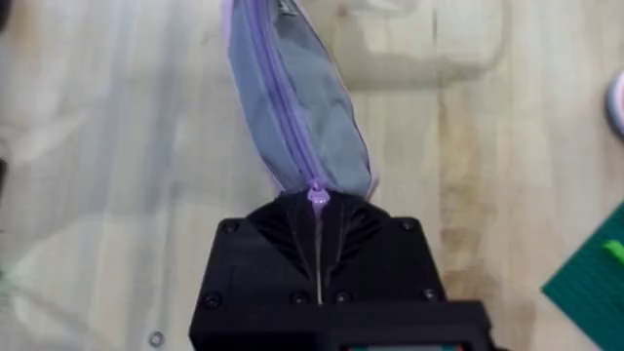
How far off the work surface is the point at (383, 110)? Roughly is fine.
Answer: 0 mm
